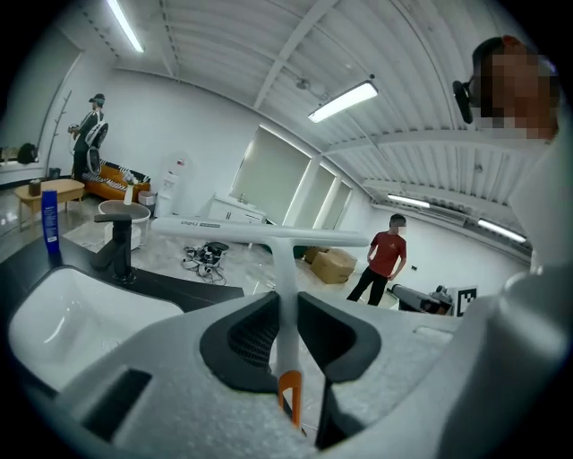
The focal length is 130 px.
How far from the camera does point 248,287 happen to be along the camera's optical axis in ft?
5.277

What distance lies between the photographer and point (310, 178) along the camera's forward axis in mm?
3494

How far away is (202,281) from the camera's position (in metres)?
1.298

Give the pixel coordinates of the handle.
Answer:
(285, 268)

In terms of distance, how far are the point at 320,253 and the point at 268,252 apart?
3.871 ft

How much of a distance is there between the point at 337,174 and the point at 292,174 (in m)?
1.521

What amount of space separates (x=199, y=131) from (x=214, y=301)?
312.9 centimetres

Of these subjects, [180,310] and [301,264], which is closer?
[180,310]

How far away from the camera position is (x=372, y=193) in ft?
13.604

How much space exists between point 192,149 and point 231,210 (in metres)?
1.515

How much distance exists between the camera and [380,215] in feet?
14.521

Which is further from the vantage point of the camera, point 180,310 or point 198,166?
point 198,166

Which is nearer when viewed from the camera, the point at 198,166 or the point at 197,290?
the point at 197,290

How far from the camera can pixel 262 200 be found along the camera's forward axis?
318.8 centimetres

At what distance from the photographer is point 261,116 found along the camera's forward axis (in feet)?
8.172

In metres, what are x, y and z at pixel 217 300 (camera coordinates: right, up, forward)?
(-0.243, -0.253, 0.396)

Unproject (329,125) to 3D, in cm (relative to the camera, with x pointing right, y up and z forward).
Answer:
(81.0, 200.8, 226.4)

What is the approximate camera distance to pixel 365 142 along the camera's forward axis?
209.5cm
